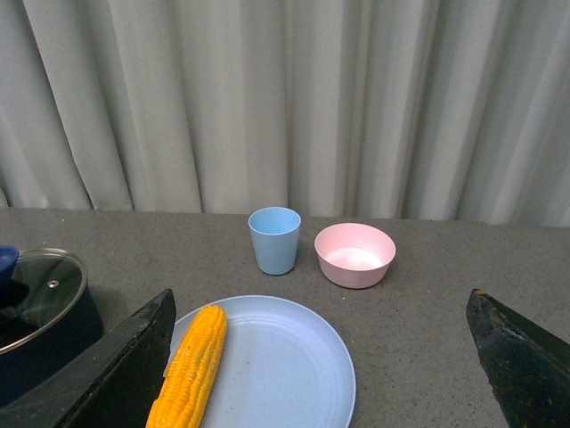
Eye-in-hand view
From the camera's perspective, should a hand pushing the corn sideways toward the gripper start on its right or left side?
left
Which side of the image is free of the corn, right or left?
right
